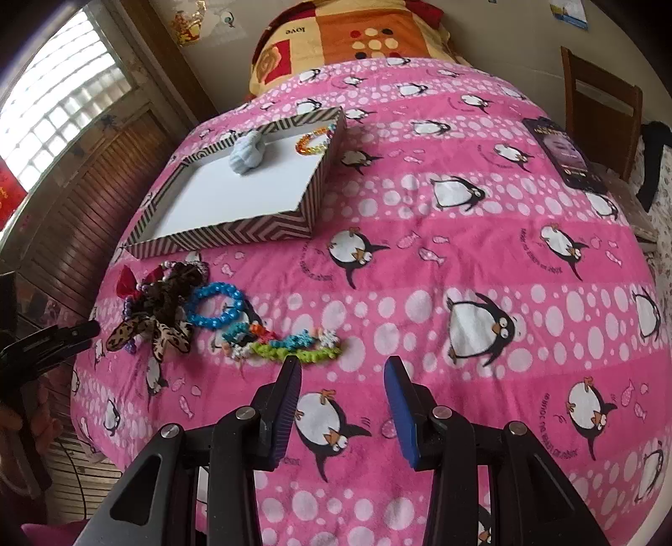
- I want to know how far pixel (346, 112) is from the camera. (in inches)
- approximately 13.7 inches
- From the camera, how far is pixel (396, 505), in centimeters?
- approximately 11.6 centimeters
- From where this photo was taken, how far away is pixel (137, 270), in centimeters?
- approximately 31.8 centimeters
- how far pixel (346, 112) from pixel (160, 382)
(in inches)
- approximately 18.1 inches
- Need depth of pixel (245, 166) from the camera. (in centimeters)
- approximately 31.7 centimeters
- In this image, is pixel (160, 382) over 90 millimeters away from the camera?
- yes
